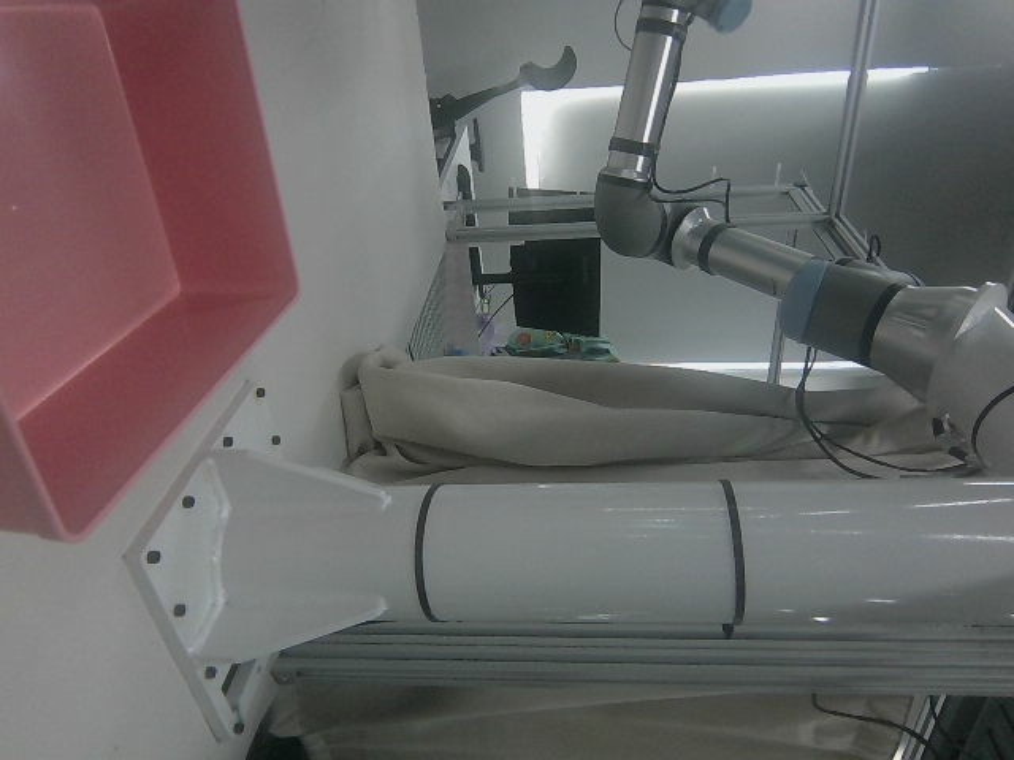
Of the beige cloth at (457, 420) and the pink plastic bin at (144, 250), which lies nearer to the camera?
pink plastic bin
